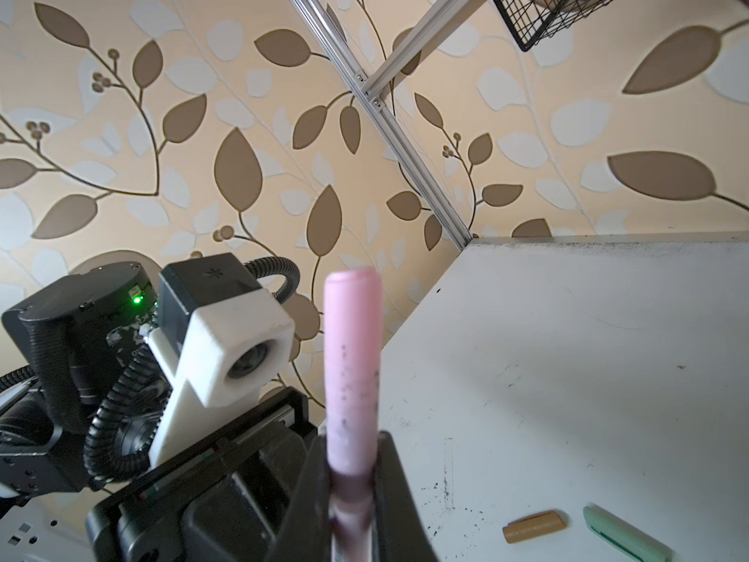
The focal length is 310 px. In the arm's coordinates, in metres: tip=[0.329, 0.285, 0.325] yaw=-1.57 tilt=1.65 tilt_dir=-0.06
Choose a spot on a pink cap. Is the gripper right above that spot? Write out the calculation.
Pink cap: pixel (350, 350)
Where the gripper would land: below the picture
Offset right in the picture: about 0.027 m
Offset up in the picture: about -0.012 m (measured parallel to the ground, though from here the point appears above the landing spot)
Picture right, in the arm's axes = (cos(yaw), sin(yaw)) = (cos(-1.57), sin(-1.57)) = (0.001, -1.000)
Picture up, in the arm's axes = (-sin(yaw), cos(yaw)) = (1.000, 0.001)
Move = offset right * picture right + offset up * picture up = 0.027 * (0.001, -1.000) + (-0.012) * (1.000, 0.001) = (-0.012, -0.027) m
Target = tip + move = (0.329, 0.285) + (-0.012, -0.027) = (0.317, 0.258) m
Length of the move = sqrt((-0.012)^2 + (-0.027)^2) = 0.030 m
Lined up (within 0.02 m)? 0.030 >= 0.02, so no
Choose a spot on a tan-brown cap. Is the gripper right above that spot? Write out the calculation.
Tan-brown cap: pixel (534, 526)
Where the gripper would land: below the picture
Offset right in the picture: about -0.007 m
Offset up in the picture: about 0.132 m
Picture right, in the arm's axes = (cos(yaw), sin(yaw)) = (cos(-1.57), sin(-1.57)) = (0.001, -1.000)
Picture up, in the arm's axes = (-sin(yaw), cos(yaw)) = (1.000, 0.001)
Move = offset right * picture right + offset up * picture up = -0.007 * (0.001, -1.000) + 0.132 * (1.000, 0.001) = (0.132, 0.007) m
Target = tip + move = (0.329, 0.285) + (0.132, 0.007) = (0.461, 0.292) m
Length of the move = sqrt(0.132^2 + 0.007^2) = 0.132 m
Lined up (within 0.02 m)? 0.132 >= 0.02, so no
